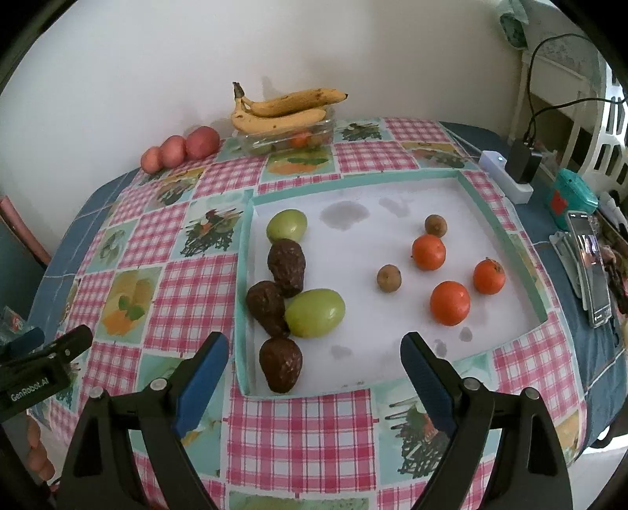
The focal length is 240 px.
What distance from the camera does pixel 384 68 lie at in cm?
37.1

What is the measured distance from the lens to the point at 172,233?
0.33 metres

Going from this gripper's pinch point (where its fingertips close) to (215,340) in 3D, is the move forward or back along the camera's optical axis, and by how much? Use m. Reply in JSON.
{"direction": "back", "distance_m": 0.030}

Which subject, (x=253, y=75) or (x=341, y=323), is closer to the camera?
(x=341, y=323)

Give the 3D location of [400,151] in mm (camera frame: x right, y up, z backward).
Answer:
(153, 205, -363)

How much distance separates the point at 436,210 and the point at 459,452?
0.954 feet

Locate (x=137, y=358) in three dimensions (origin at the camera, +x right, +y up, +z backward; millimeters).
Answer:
(-207, -104, -214)

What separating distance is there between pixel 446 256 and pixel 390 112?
41.6 cm

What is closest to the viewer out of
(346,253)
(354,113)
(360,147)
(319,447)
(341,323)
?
(319,447)

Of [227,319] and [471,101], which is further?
[471,101]

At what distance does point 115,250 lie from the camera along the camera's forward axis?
13.13 inches

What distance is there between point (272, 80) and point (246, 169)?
246 millimetres

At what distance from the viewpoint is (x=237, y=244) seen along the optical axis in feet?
0.95

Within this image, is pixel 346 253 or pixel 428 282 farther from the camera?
pixel 346 253

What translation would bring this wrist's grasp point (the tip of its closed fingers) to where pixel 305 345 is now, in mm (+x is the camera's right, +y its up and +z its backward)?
(-8, -30, -78)

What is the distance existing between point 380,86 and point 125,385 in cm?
69.1

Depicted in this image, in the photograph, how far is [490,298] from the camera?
0.657 ft

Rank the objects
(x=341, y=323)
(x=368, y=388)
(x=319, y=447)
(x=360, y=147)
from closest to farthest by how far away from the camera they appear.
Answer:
(x=319, y=447) → (x=368, y=388) → (x=341, y=323) → (x=360, y=147)

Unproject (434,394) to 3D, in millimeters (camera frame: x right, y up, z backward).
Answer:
(44, -45, -71)

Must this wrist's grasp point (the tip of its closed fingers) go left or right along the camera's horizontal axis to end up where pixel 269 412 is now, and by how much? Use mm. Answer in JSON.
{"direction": "left", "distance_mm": 38}

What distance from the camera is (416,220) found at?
0.883ft

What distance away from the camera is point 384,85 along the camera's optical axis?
1.324 feet

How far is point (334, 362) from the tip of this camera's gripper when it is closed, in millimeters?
81

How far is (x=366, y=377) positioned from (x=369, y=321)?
51mm

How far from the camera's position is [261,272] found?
0.843 ft

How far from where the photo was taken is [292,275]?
0.23 meters

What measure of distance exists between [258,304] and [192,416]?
0.14 meters
